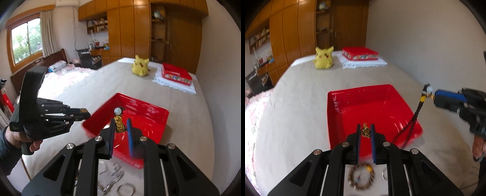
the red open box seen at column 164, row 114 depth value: 33.9 cm.
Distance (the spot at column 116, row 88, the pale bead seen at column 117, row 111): 45.2 cm.
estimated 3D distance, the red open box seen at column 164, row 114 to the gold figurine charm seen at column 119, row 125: 28.8 cm.
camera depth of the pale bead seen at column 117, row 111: 13.2 cm.
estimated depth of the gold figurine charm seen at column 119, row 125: 11.3 cm.
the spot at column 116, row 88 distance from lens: 57.7 cm.
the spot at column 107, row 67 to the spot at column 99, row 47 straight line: 239.2 cm.
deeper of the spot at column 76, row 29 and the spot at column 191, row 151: The spot at column 76, row 29.
